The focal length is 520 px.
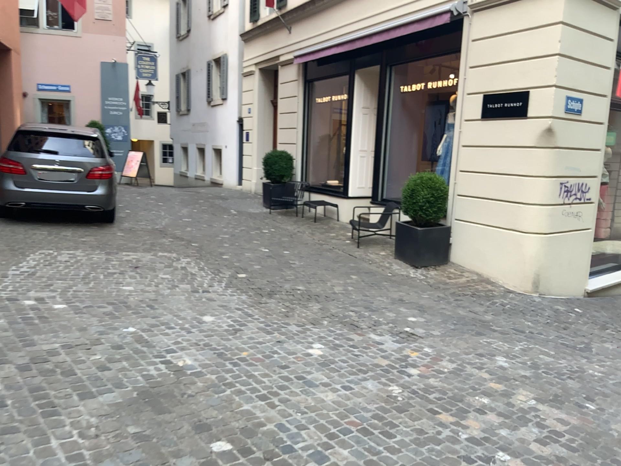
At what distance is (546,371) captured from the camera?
4.30 meters

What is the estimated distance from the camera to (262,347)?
158 inches

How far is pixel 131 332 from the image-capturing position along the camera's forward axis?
3.97 metres

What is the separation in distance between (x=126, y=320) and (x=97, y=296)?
781mm

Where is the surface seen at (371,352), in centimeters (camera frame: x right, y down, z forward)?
(53, 96, 425)

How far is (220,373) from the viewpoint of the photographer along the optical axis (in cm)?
341

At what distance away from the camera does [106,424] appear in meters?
2.60

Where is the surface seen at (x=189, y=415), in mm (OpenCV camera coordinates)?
(-624, 976, 2812)

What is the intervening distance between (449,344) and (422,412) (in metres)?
1.59

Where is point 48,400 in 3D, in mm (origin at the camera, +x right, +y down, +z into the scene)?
(-1362, 886, 2775)

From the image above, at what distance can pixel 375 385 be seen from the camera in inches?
140

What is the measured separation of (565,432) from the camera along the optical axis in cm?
326

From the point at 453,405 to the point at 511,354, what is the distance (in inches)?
59.3

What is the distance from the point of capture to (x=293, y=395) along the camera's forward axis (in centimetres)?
323

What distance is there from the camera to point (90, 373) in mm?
3158
